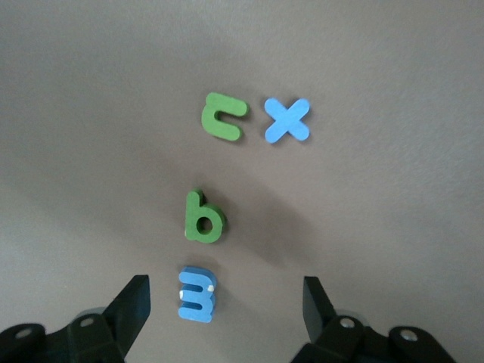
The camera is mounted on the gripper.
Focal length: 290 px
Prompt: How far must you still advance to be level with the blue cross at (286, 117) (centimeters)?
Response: Roughly 0.5 cm.

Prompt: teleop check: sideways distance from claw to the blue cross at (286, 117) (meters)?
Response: 0.033 m right.

